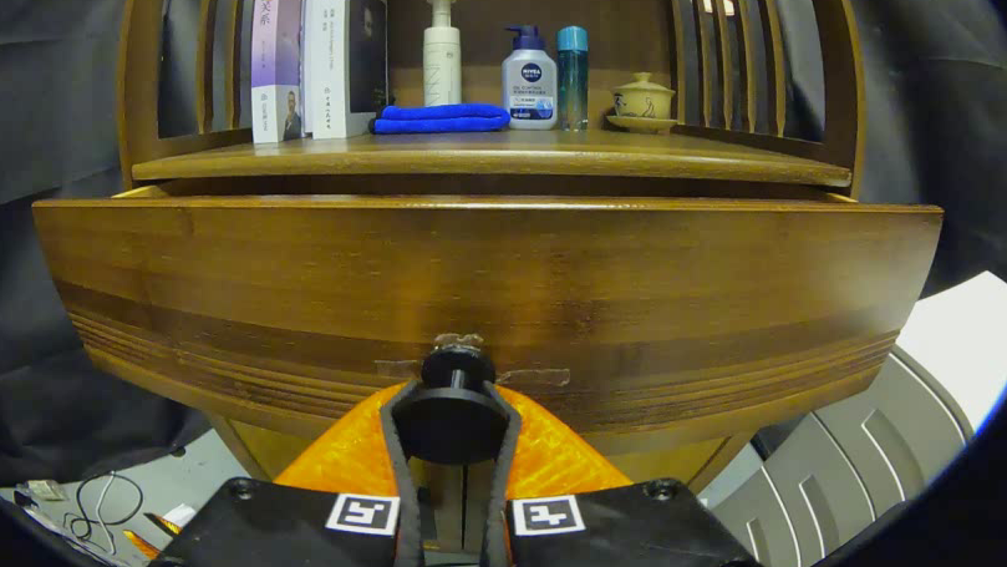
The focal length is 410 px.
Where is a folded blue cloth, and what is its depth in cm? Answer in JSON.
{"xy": [440, 114], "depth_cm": 38.9}
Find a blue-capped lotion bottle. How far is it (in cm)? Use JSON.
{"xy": [530, 79], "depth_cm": 41.1}
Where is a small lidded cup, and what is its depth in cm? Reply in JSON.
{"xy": [642, 100], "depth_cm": 41.0}
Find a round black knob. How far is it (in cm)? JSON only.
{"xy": [456, 409], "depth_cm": 10.7}
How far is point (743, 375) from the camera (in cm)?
14.0
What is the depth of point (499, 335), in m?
0.140
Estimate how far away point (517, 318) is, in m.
0.138
